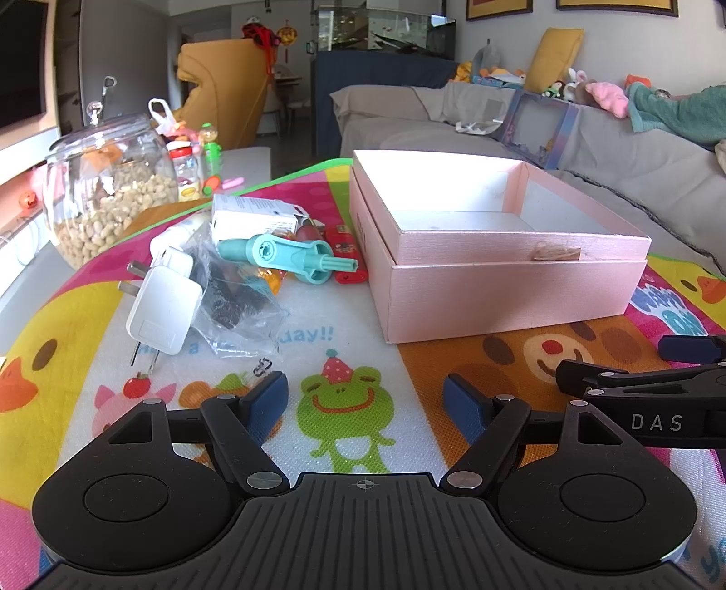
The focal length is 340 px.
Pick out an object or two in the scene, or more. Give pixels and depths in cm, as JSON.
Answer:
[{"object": "white plug charger", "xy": [161, 309], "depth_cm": 16.3}, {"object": "white carton", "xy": [254, 218], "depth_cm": 25.6}, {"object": "open pink box", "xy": [499, 291], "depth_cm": 18.4}]

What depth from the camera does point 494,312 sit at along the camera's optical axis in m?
0.19

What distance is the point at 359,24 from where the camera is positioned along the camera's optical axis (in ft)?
5.86

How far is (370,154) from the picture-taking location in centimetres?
31.0

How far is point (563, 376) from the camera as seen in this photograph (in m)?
0.16

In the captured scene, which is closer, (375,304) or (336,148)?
(375,304)

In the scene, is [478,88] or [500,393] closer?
[500,393]

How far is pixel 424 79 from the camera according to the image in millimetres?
1914

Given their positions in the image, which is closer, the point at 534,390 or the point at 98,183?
the point at 534,390

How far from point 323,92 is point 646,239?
2176 millimetres

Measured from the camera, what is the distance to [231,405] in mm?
93

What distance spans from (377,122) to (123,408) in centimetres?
174.4

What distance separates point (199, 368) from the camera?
0.564ft

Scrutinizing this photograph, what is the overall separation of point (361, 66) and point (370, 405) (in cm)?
225.9

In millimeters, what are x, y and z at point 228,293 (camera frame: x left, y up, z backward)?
(78, 3, -185)

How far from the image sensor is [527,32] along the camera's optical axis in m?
1.23

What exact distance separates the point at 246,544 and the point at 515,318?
0.641 feet

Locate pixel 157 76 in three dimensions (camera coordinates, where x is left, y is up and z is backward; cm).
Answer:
(253.9, 274.3, -291.6)
